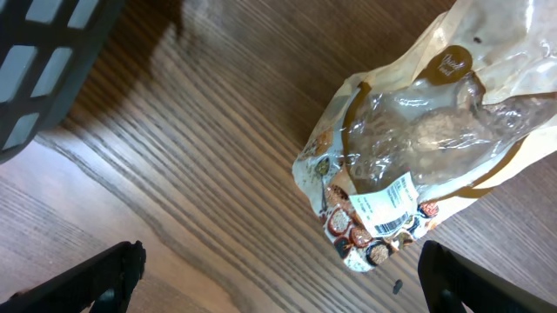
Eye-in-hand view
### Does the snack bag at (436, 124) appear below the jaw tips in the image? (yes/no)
no

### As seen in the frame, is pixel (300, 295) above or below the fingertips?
below

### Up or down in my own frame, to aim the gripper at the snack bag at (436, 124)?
up

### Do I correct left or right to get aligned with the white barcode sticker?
right

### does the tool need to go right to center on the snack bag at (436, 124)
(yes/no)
yes

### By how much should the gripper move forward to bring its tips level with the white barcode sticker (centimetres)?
approximately 7.2 centimeters

